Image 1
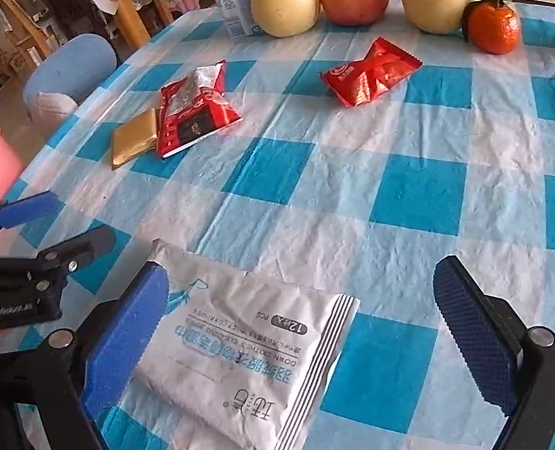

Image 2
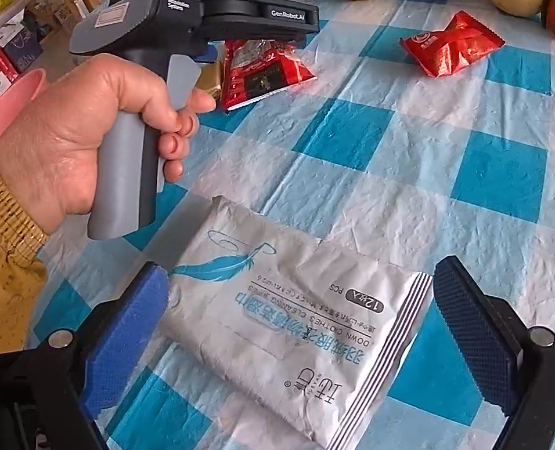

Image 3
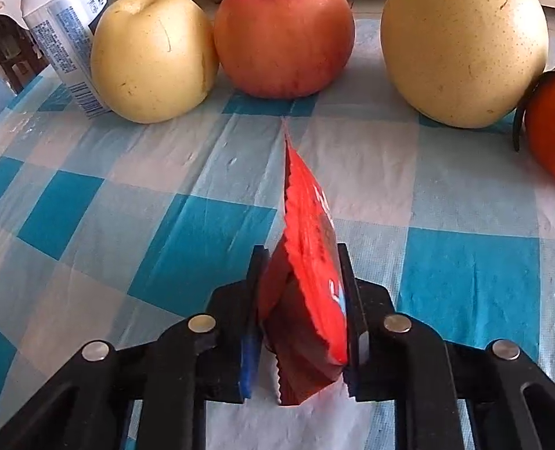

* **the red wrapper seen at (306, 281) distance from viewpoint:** 8.2 centimetres
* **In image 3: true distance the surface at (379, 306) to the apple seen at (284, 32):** 12.7 centimetres
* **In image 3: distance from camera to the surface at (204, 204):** 16.6 centimetres
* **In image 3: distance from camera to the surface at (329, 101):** 18.1 centimetres
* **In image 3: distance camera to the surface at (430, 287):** 12.0 centimetres
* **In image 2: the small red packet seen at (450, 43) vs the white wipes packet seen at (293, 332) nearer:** The white wipes packet
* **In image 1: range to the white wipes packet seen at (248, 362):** 17.4 centimetres
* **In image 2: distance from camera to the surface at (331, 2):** 34.1 centimetres
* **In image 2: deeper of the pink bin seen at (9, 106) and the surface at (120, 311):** The pink bin seen at (9, 106)
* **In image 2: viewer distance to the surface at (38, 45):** 234.3 centimetres
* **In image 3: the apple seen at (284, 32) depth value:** 14.6 centimetres
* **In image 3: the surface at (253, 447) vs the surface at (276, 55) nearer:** The surface at (253, 447)
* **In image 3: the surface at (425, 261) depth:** 12.5 centimetres
